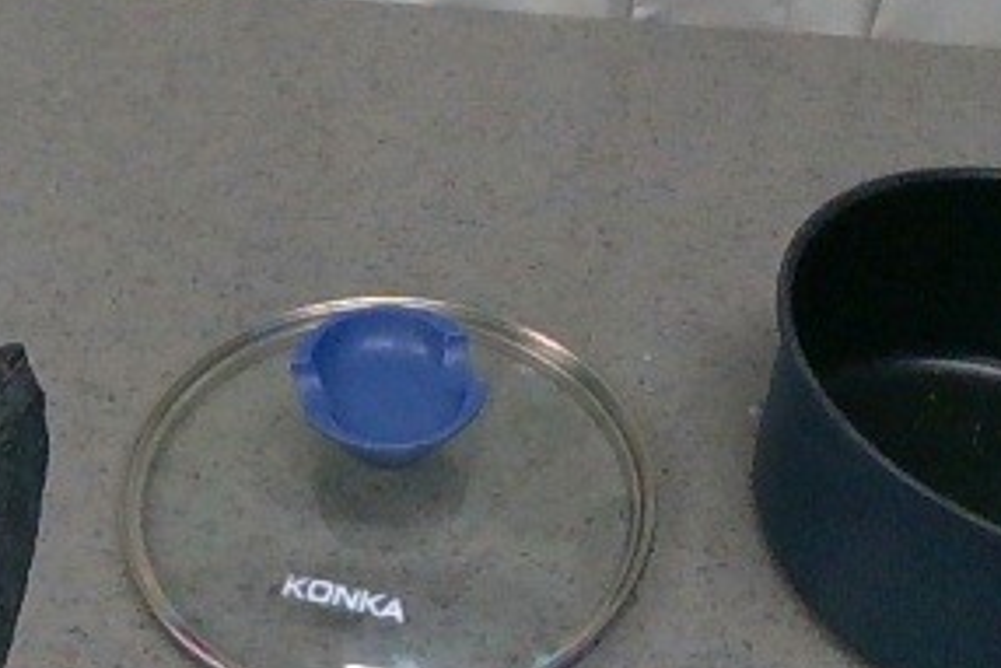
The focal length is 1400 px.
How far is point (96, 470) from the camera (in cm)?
45.6
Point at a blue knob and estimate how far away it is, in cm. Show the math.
Location: (386, 375)
Edge pixels: (307, 412), (468, 355)
Size in pixels = √((468 − 307)² + (412 − 355)²) = 171 px
Real size ≈ 5.3 cm
Depth = focal length × real size ÷ size in pixels = 1400 × 5.3 ÷ 171 = 43.4 cm
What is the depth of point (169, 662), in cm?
39.7
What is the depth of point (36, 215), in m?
0.566
